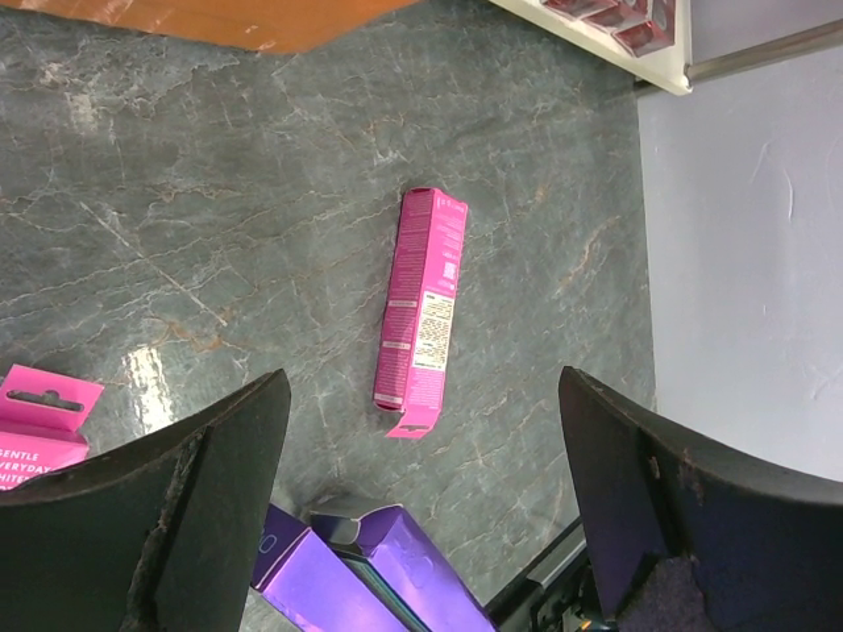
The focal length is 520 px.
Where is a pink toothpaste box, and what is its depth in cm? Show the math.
Pixel: (431, 229)
Opposite edges: (402, 437), (435, 188)
Apparent size = √((435 - 402)² + (437 - 188)²) = 251 px
Real size ≈ 18.0 cm
Distance from the camera = focal length · real size / apparent size = 520 · 18.0 / 251 = 37.3 cm
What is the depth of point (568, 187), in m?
0.57
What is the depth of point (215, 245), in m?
0.29
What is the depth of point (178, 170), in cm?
27.4
